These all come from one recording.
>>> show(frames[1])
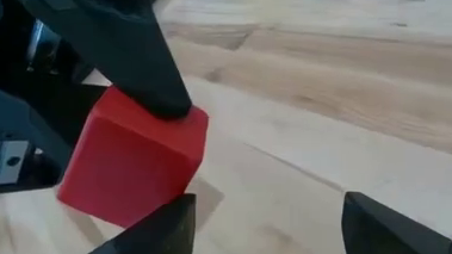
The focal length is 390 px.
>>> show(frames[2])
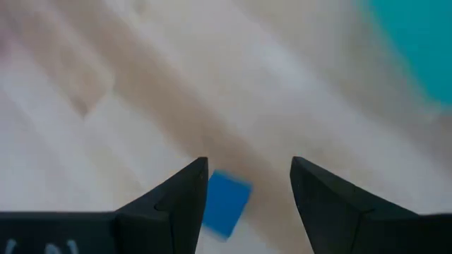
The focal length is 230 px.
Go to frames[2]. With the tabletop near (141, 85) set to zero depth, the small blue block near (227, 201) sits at -2.5 centimeters.
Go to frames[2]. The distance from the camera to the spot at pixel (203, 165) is 9.6 centimeters.
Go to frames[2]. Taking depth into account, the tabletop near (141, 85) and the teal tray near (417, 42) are 18.4 centimeters apart.
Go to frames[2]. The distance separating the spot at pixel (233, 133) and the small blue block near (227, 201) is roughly 4.7 centimeters.
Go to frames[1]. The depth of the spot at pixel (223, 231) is 29.0 centimeters.
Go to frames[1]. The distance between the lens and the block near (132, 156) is 9.9 centimeters.
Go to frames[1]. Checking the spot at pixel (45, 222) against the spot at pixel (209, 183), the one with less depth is the spot at pixel (209, 183).
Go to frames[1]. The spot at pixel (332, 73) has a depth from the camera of 33.4 centimeters.
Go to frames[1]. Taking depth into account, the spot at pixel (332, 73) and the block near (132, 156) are 26.7 centimeters apart.
